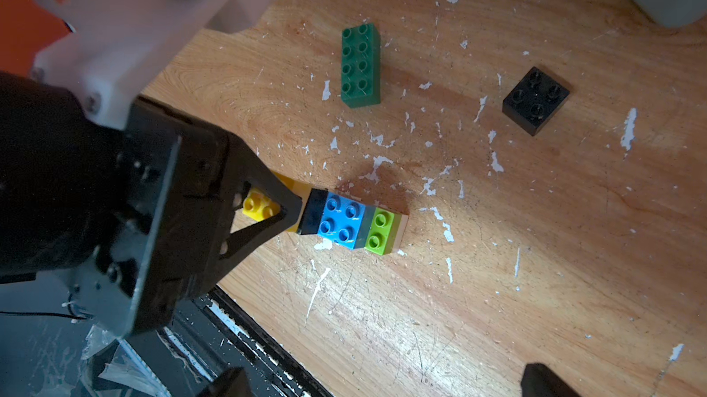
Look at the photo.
Always grabbing the leftmost remaining item in view, which of the long dark green brick at (360, 64) or the square black brick at (535, 99) gets picked second?
The square black brick
If a line-scan sensor read this frame column by column starting from the right edge, which would it capture first, the long dark green brick at (360, 64) or the square black brick at (535, 99)?
The square black brick
